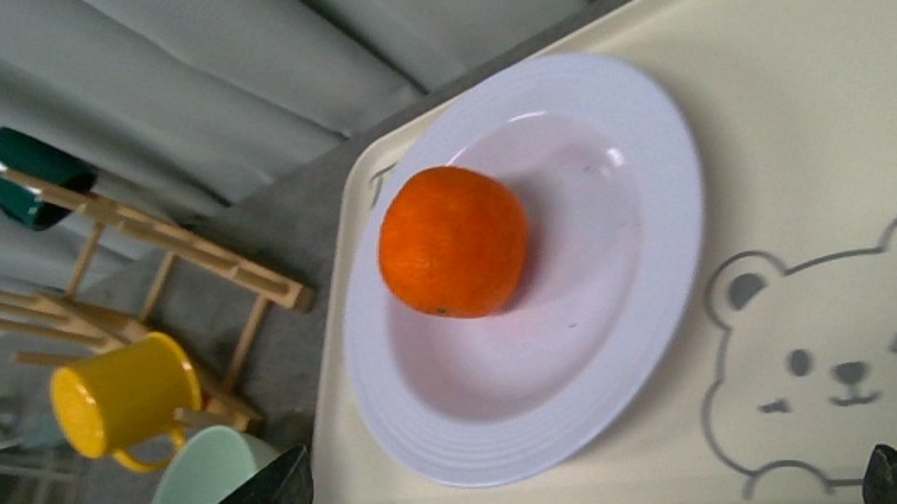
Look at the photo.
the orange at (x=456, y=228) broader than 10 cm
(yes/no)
No.
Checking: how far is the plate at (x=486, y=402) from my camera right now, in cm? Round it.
Looks like 34 cm.
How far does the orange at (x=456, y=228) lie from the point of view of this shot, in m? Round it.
The orange at (x=456, y=228) sits about 0.31 m away.
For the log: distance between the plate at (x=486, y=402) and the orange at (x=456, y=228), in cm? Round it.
Looks like 9 cm.
